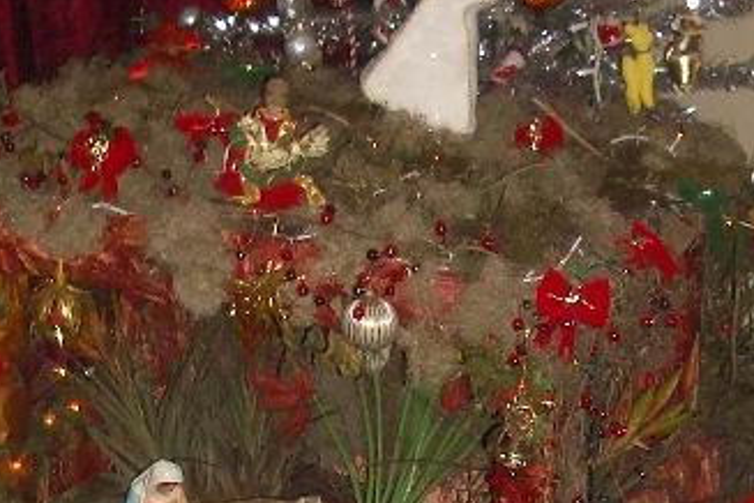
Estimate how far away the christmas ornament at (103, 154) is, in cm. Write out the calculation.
Opposite edges: (126, 128), (80, 191)
Actual size ~ 11.9 cm
Apparent size = sqrt((126 - 80)**2 + (191 - 128)**2) = 78 px
Focal length ~ 2380 px
Distance from the camera = focal length * actual size / apparent size = 2380 * 11.9 / 78 = 363.1 cm
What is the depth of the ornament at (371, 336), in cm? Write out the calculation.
Opposite edges: (369, 290), (369, 372)
Actual size ~ 12.0 cm
Apparent size = 372 - 290 = 82 px
Distance from the camera = focal length * actual size / apparent size = 2380 * 12.0 / 82 = 348.3 cm
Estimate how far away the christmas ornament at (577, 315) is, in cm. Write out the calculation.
Opposite edges: (564, 271), (564, 354)
Actual size ~ 11.8 cm
Apparent size = 354 - 271 = 83 px
Distance from the camera = focal length * actual size / apparent size = 2380 * 11.8 / 83 = 338.4 cm
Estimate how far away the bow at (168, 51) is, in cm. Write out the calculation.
Opposite edges: (124, 71), (203, 43)
Actual size ~ 15.7 cm
Apparent size = sqrt((203 - 124)**2 + (71 - 43)**2) = 84 px
Distance from the camera = focal length * actual size / apparent size = 2380 * 15.7 / 84 = 444.8 cm
